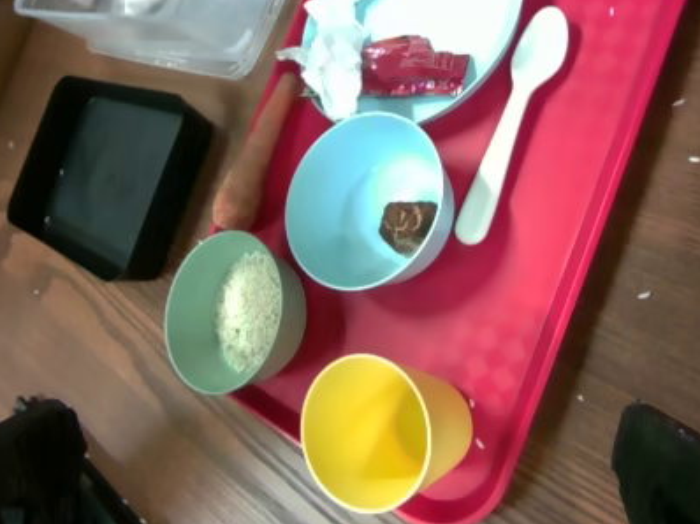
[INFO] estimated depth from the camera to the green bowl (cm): 44.4
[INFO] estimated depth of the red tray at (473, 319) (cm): 35.5
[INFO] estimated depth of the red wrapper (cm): 40.5
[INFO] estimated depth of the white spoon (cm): 36.2
